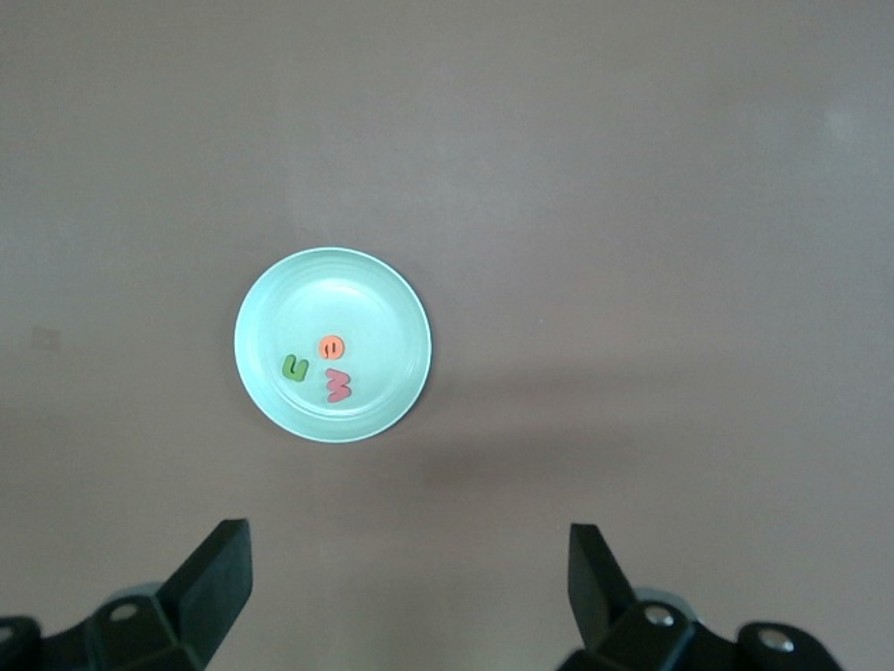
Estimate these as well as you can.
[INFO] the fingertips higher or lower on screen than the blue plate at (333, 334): lower
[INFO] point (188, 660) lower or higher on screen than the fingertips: lower
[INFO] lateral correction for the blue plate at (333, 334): left 11 centimeters
